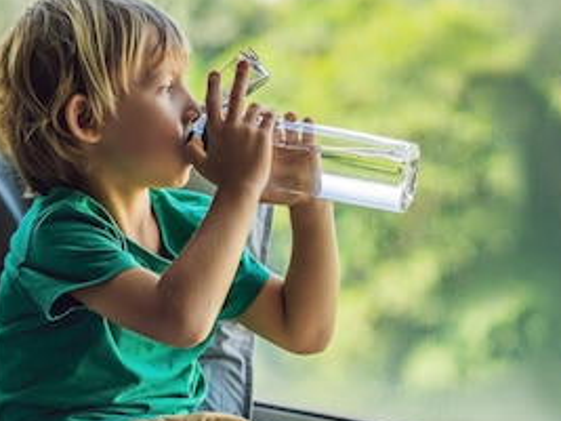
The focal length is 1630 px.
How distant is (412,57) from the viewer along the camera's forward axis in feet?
6.40

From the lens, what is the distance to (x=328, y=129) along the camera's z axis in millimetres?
1735

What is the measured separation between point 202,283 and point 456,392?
1.63 feet

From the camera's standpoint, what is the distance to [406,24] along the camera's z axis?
6.40 ft

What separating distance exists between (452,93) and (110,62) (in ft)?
1.46

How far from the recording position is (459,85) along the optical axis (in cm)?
192

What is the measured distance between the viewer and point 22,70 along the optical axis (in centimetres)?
172

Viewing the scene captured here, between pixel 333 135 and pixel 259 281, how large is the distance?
7.4 inches

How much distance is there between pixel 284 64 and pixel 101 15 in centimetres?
40

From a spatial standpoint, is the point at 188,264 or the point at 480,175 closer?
the point at 188,264

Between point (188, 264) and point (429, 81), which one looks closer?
point (188, 264)

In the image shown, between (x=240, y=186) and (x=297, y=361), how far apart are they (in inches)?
19.8

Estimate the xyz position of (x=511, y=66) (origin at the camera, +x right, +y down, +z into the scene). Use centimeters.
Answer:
(27, -17, 189)

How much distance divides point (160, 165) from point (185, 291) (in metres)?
0.18

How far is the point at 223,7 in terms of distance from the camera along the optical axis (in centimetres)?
209

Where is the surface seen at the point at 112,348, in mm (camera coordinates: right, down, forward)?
(-174, 143, 1681)

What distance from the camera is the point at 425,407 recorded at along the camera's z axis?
199 cm

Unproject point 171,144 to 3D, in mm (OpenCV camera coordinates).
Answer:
(-114, -69, 1698)

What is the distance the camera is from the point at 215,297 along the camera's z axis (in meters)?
1.60

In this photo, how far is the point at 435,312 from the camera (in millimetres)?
1963
